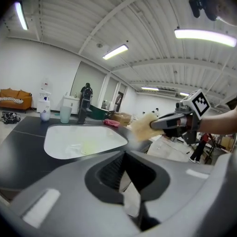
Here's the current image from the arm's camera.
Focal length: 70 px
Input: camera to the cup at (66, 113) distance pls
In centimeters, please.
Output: 39.7
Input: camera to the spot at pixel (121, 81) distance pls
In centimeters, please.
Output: 443.8
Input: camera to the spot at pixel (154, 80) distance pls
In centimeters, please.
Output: 329.8
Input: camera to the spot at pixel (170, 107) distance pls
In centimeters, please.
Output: 391.6
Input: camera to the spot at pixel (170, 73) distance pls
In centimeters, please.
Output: 214.1
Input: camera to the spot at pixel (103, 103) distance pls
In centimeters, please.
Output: 438.3
